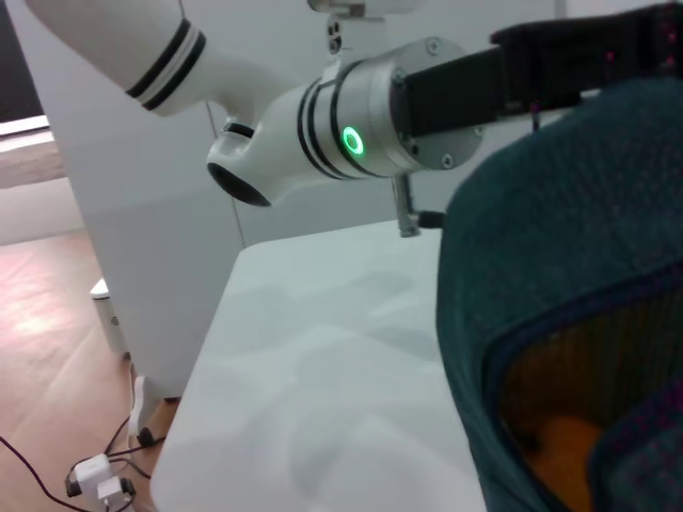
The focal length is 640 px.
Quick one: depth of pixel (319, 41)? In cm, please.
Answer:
Measured from the camera, pixel (319, 41) is 133.9 centimetres away.
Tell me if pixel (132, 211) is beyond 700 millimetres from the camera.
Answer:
yep
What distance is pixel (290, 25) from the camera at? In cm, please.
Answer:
The camera is separated from pixel (290, 25) by 133.0 centimetres.
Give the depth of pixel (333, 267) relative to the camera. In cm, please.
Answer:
Pixel (333, 267) is at a depth of 58.2 centimetres.
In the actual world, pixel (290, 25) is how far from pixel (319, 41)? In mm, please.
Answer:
The distance from pixel (290, 25) to pixel (319, 41) is 66 millimetres.
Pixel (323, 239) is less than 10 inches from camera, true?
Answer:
nope
